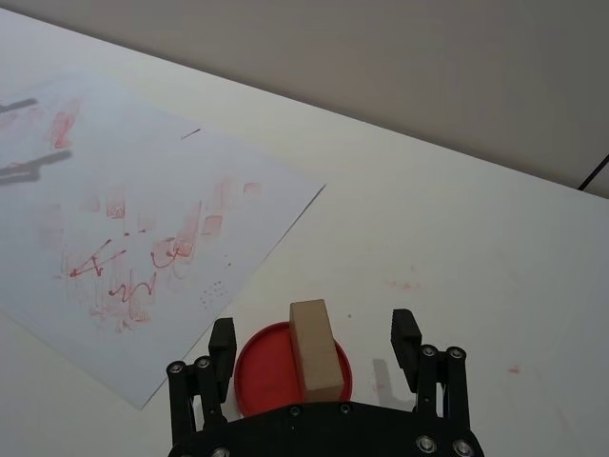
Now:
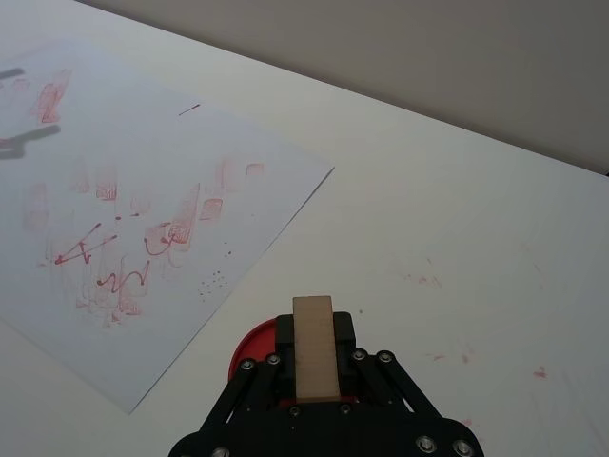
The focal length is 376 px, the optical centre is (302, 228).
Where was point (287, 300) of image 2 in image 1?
[282, 306]
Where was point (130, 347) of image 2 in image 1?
[140, 350]
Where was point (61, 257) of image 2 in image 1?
[75, 270]
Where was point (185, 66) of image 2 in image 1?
[185, 93]
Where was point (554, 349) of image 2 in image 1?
[526, 348]
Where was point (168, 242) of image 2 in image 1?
[173, 255]
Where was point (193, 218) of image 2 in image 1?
[195, 233]
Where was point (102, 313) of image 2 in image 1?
[113, 320]
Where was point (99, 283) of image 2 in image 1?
[110, 293]
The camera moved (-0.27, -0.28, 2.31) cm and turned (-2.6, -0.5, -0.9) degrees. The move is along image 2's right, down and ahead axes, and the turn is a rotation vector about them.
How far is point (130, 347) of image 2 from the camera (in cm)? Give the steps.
Same point in image 1: (140, 350)
Lens distortion: small
Corrected for the turn = (140, 350) rotated by (2.6, 0.5, 0.9) degrees = (144, 329)
Parallax in y = 329 - 347 = -18 px
Pixels from centre = 329 - 228 = 101 px
Depth = (focal length * move down - pixels from centre * move ahead) / parallax = (376 * (-0.28) - 101 * 2.31) / (-18) = (-105.28 - 233.31) / (-18) = -338.59 / (-18) = 18.8 cm
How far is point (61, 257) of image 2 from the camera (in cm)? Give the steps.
Same point in image 1: (75, 270)
Lens distortion: small
Corrected for the turn = (75, 270) rotated by (2.6, 0.5, 0.9) degrees = (80, 249)
Parallax in x = 80 - 61 = 19 px
Pixels from centre = 80 - 302 = -222 px
Depth = (focal length * move right - pixels from centre * move ahead) / parallax = (376 * (-0.27) - (-222) * 2.31) / 19 = (-101.52 - (-512.82)) / 19 = 411.3 / 19 = 21.6 cm
